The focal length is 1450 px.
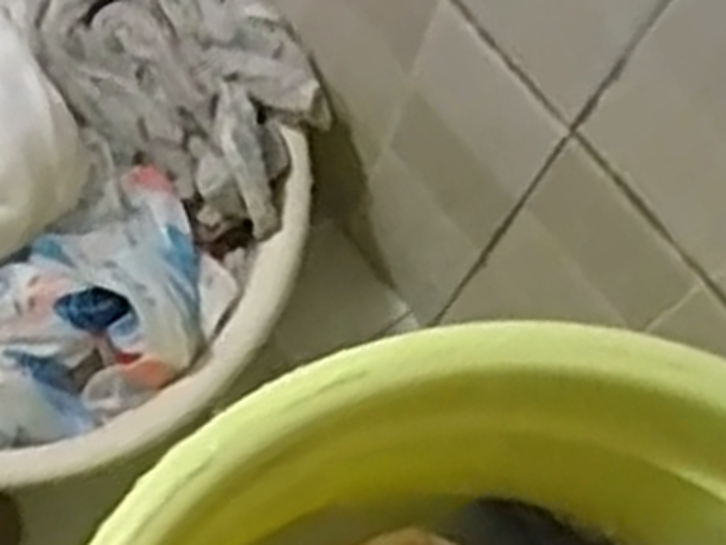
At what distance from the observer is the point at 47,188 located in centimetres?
69.0

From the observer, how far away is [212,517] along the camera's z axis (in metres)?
0.533

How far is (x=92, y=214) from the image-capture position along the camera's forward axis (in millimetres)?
720

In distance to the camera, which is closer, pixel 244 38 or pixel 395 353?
pixel 395 353

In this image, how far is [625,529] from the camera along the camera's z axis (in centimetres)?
63.1

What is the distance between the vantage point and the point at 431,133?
0.685m

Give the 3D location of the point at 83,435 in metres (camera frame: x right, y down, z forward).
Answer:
(-0.137, 0.080, 0.708)

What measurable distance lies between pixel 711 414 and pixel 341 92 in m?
0.289

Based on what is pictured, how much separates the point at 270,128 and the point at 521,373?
0.271 m

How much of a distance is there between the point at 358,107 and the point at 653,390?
27.2 cm

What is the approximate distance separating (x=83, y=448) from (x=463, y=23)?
0.282 meters

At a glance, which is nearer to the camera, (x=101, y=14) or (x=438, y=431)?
(x=438, y=431)

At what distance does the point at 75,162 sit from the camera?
0.714 m

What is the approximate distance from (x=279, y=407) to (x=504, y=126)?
18.8cm

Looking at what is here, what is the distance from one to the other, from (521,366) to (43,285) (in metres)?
0.273

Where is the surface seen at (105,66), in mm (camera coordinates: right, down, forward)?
(-134, -108, 749)

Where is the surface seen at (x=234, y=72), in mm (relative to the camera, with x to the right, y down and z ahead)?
(-66, -103, 746)

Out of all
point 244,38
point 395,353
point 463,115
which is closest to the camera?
point 395,353

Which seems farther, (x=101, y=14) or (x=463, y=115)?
(x=101, y=14)

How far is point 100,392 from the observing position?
0.706m

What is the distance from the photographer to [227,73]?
0.749 metres

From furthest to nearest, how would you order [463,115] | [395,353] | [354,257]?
[354,257]
[463,115]
[395,353]

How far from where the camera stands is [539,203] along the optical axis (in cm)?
64.3
